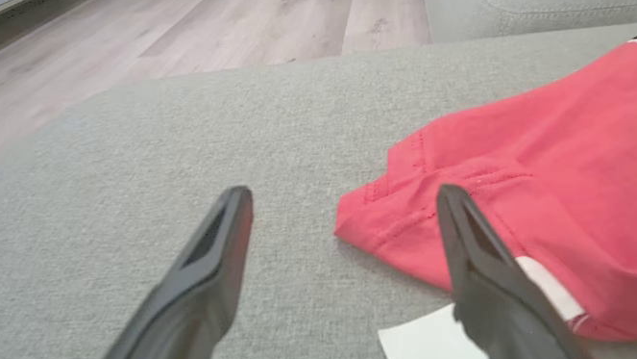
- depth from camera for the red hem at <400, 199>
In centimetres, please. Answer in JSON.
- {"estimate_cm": 19.2}
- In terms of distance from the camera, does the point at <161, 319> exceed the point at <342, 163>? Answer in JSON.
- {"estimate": false}
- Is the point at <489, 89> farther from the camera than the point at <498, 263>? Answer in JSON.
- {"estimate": true}
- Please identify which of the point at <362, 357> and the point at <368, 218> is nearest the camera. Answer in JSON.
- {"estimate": "point at <362, 357>"}
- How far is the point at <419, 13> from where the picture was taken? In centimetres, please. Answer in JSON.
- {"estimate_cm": 155.3}
